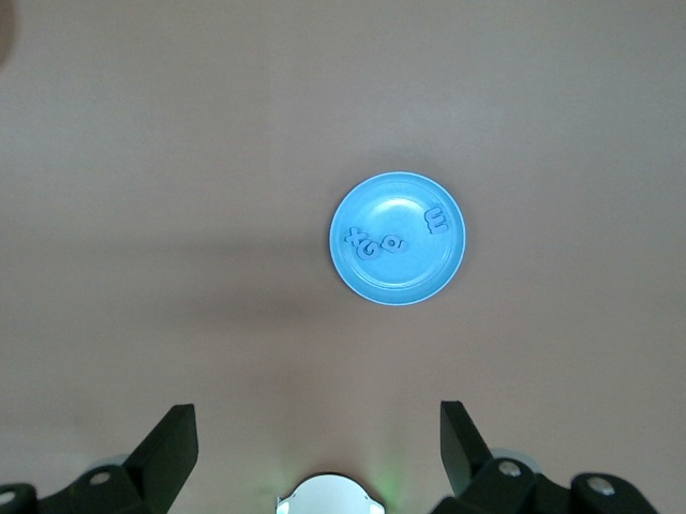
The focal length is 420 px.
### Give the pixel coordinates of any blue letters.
(392, 241)

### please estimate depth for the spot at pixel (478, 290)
Around 64.1 centimeters.

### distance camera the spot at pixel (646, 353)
Around 65.5 centimeters.

